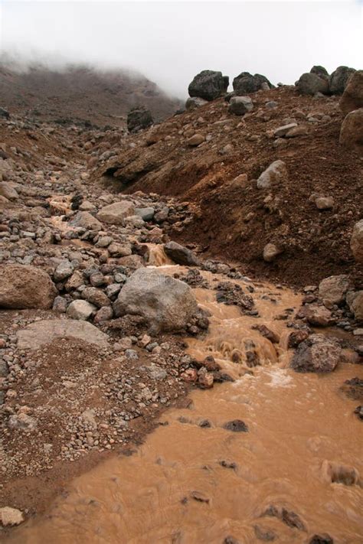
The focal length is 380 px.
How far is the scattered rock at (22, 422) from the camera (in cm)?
490.2
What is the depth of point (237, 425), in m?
5.441
